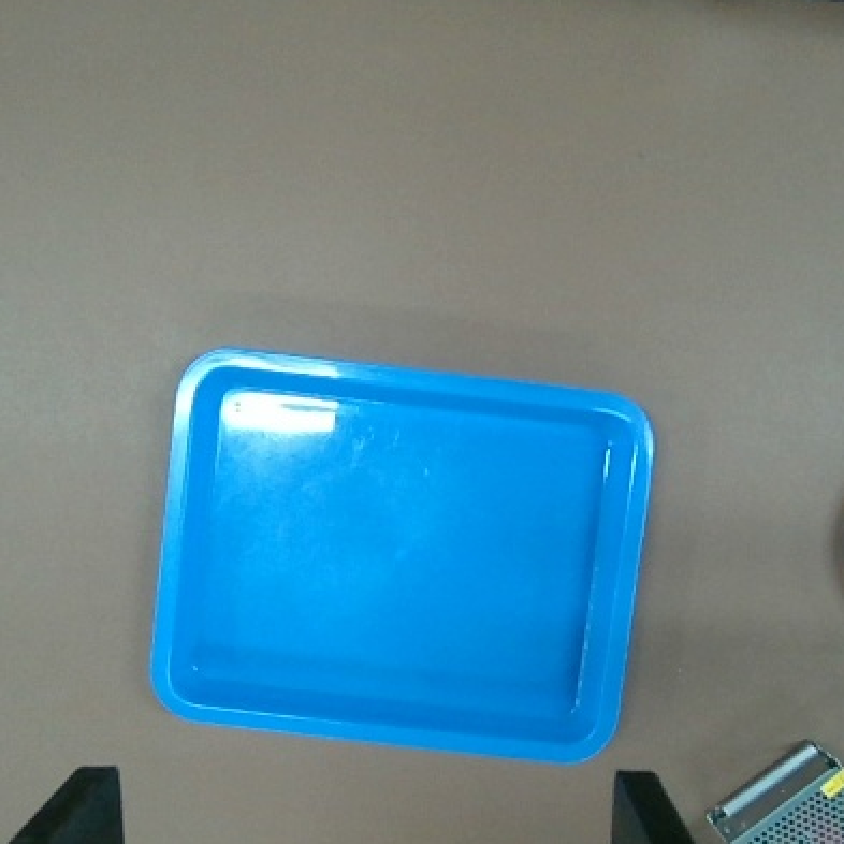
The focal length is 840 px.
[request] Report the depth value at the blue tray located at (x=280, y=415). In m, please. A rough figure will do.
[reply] Its depth is about 0.60 m.
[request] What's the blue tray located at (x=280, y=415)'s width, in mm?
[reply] My estimate is 331 mm.
